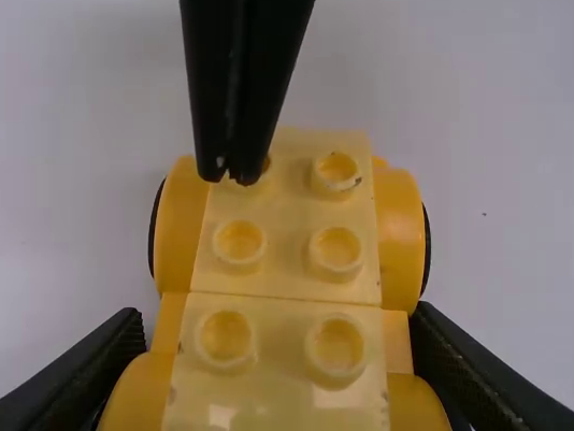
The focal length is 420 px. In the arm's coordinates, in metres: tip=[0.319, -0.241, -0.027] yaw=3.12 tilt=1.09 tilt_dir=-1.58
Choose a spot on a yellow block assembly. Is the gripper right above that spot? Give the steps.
Yellow block assembly: at (286, 271)
Spot straight below the gripper: (273, 329)
Gap right in the image ≈ 0.003 m
Gap up in the image ≈ 0.001 m
Image right, in the arm's axes = (cos(yaw), sin(yaw)) = (cos(3.12), sin(3.12)) = (-1.000, 0.022)
Image up, in the arm's axes = (-sin(yaw), cos(yaw)) = (-0.022, -1.000)
Move = gap right · image right + gap up · image up = 0.003 · (-1.000, 0.022) + 0.001 · (-0.022, -1.000) = (-0.003, -0.001) m
New position = tip + move = (0.319, -0.241) + (-0.003, -0.001) = (0.316, -0.242) m
Distance to move = √((-0.003)² + (-0.001)²) = 0.003 m
Lined up (within 0.02 m)? 0.003 < 0.02, so yes
